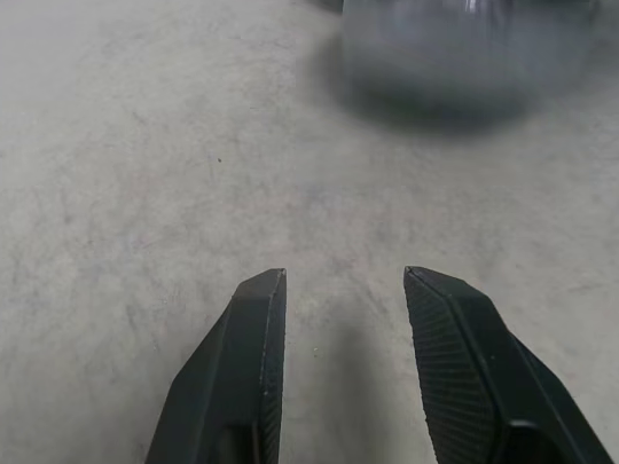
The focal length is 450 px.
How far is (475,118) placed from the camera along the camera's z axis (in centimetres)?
17.5

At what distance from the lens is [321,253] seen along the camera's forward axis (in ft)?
0.441

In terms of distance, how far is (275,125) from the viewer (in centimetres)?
17.2

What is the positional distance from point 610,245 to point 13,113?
0.223 metres

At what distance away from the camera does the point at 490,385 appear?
0.065 metres

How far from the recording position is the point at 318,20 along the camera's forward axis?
22.2 centimetres

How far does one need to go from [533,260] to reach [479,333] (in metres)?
0.073

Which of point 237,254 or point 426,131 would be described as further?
point 426,131

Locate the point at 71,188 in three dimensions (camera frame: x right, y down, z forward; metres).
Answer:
(-0.082, -0.015, 0.153)

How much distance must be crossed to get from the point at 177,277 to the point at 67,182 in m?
0.061

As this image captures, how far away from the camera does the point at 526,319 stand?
0.124 metres

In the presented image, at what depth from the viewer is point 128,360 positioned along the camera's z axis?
0.374ft

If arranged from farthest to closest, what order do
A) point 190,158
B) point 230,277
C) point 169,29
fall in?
point 169,29 > point 190,158 > point 230,277

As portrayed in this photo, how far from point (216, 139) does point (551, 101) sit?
0.132 m

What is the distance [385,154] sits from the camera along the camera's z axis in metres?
0.161

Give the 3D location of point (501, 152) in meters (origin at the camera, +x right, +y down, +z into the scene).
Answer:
(0.068, -0.028, 0.163)

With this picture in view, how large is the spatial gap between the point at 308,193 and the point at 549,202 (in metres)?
0.078

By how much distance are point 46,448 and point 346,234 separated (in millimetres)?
96

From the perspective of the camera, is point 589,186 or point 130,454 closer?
point 130,454

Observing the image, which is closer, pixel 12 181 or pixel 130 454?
pixel 130 454

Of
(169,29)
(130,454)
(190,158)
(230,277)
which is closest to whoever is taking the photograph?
(130,454)

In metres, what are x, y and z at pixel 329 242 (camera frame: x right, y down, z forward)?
(0.006, 0.003, 0.137)

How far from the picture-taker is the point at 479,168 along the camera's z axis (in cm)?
15.8
